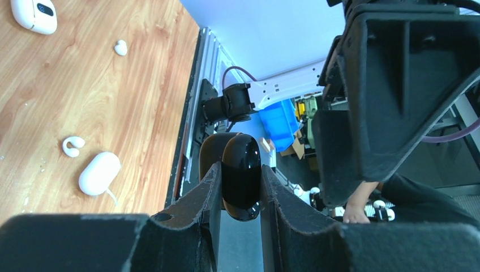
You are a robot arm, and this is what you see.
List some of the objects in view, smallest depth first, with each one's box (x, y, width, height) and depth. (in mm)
1. white earbud: [62, 136, 23, 22]; 330 mm
2. white earbud: [114, 40, 14, 16]; 437 mm
3. cardboard box: [280, 130, 25, 29]; 3870 mm

